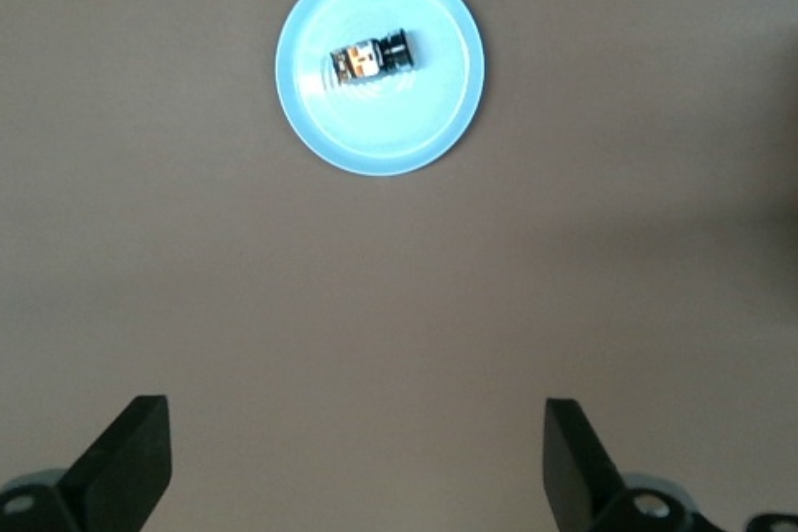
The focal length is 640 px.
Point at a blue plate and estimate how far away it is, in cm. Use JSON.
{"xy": [389, 123], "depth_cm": 57.4}
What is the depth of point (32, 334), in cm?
67.0
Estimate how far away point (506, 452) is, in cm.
61.1
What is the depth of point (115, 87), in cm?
61.4
